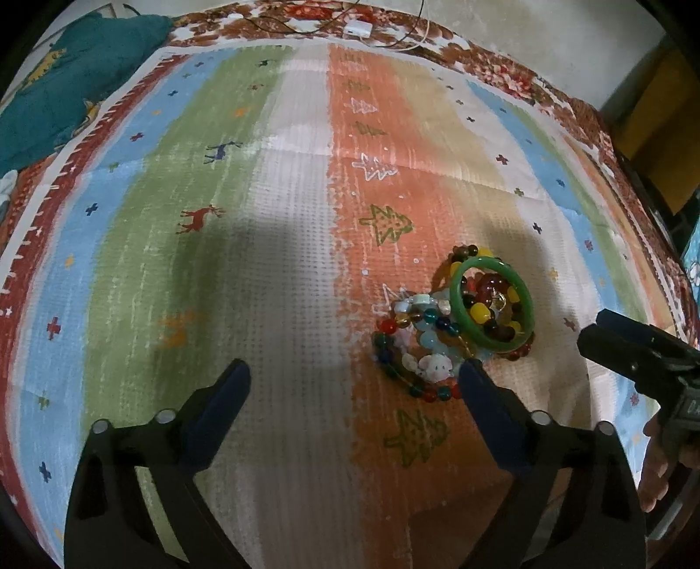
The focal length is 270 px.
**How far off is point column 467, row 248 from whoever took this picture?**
203 millimetres.

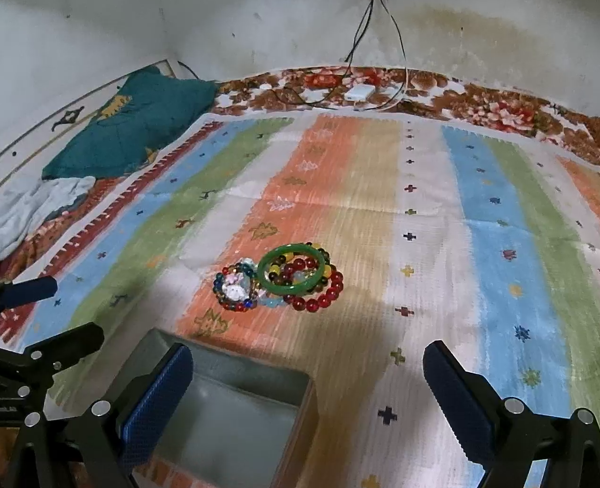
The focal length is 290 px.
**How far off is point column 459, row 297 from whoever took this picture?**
273 millimetres.

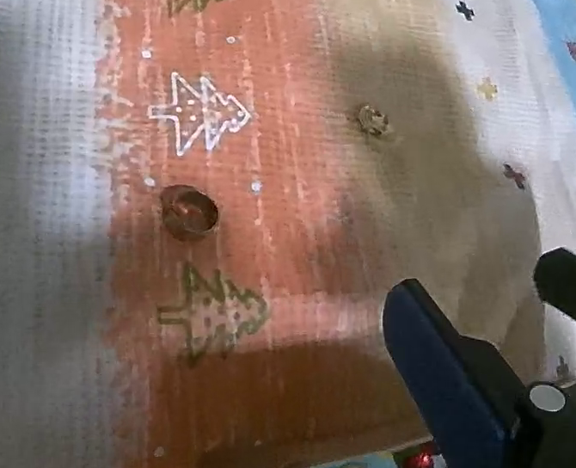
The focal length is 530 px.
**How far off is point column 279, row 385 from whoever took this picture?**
201 millimetres.

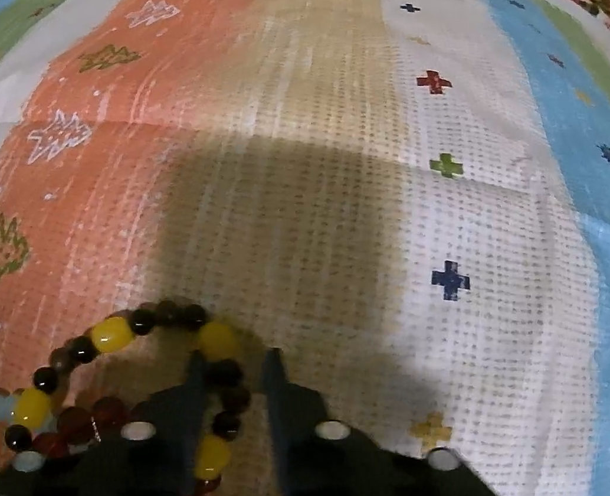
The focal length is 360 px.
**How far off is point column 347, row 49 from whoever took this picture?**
194 millimetres.

